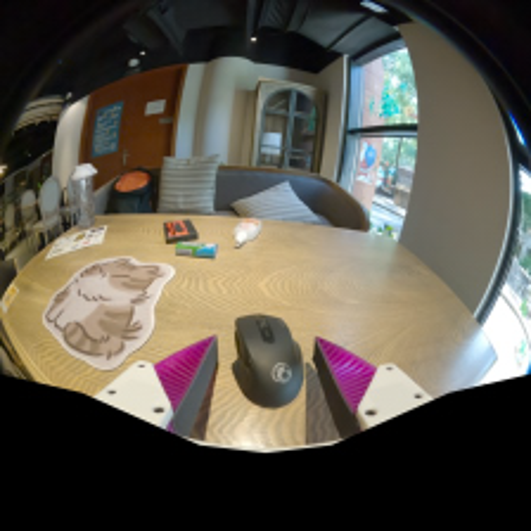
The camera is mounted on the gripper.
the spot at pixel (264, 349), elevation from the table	3.8 centimetres
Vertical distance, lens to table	19.8 centimetres
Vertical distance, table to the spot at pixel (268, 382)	2.8 centimetres
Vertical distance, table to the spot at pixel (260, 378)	2.8 centimetres
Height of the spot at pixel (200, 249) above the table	1.7 centimetres
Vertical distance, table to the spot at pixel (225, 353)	0.0 centimetres
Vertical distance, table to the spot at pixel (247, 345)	3.8 centimetres
